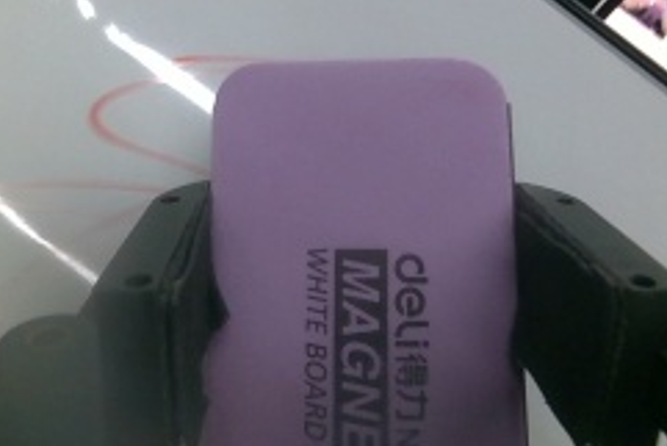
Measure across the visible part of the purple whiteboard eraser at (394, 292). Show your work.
Actual span ~ 4.2 cm
Opposite edges: (222, 292), (513, 292)
Span in pixels = 513 - 222 = 291 px
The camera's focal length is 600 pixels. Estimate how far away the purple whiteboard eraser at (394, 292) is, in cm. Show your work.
Depth = focal length * actual span / span in pixels = 600 * 4.2 / 291 = 8.7 cm
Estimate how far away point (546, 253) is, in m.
0.079
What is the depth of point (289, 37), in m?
0.131
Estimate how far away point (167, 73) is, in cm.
12.8
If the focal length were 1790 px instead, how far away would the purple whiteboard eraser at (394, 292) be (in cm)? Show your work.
Depth = focal length * actual span / span in pixels = 1790 * 4.2 / 291 = 25.8 cm
